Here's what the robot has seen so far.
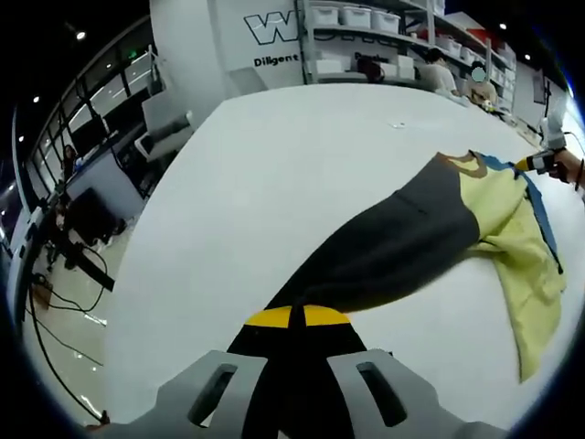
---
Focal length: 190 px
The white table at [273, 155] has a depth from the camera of 11 inches.
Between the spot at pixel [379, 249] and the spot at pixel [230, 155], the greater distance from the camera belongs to the spot at pixel [230, 155].
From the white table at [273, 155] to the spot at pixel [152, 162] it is 62 inches.
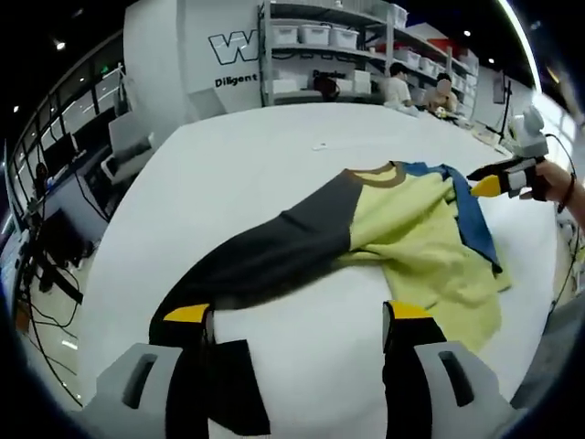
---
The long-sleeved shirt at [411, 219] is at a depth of 8 inches.
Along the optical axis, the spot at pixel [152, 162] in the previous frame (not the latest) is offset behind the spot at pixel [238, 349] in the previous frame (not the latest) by 46 inches.
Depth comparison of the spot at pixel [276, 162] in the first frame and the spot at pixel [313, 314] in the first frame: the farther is the spot at pixel [276, 162] in the first frame.
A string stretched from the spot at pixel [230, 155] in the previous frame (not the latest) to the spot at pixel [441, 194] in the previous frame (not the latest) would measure 12 inches.
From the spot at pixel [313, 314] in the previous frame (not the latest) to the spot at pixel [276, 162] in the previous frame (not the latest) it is 8 inches.
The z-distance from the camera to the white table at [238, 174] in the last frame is 13 inches.
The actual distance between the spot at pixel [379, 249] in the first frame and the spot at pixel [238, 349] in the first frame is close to 5 inches.
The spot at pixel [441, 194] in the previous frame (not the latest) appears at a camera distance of 7 inches.
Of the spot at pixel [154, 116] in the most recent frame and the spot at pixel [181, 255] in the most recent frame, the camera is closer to the spot at pixel [181, 255] in the most recent frame.
